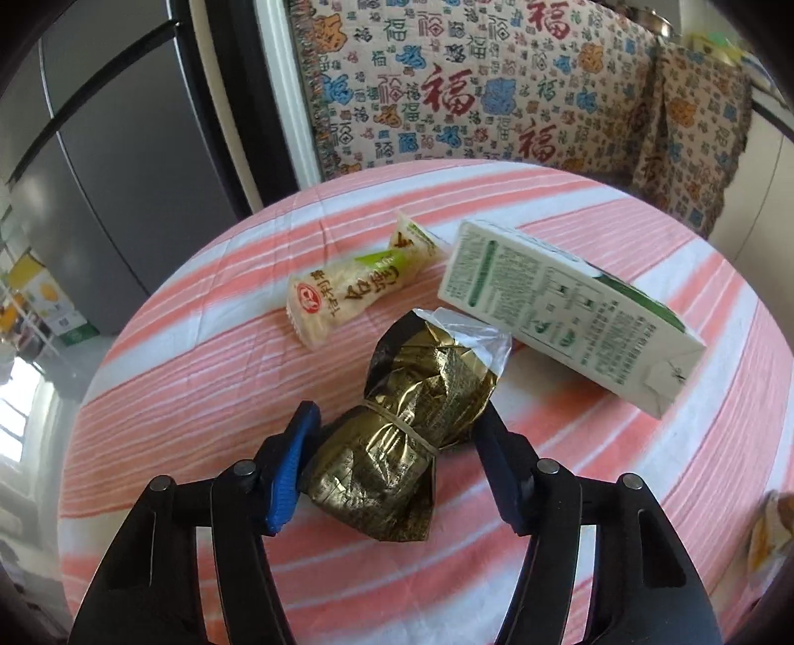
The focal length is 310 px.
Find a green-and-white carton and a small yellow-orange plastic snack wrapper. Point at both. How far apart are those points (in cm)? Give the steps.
Green-and-white carton: at (558, 303), depth ≈ 9.9 cm
Small yellow-orange plastic snack wrapper: at (329, 296), depth ≈ 14.4 cm
Difference in the image plane ≈ 8.9 cm
Depth difference = 14.4 − 9.9 = 4.5 cm
Straight-line distance = √(difference in the image plane² + depth difference²) = √(8.9² + 4.5²) = 10.0 cm
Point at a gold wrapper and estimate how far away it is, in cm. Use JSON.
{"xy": [370, 476], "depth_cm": 8.0}
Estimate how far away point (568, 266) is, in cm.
9.5
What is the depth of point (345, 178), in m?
0.275
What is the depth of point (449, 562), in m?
0.087
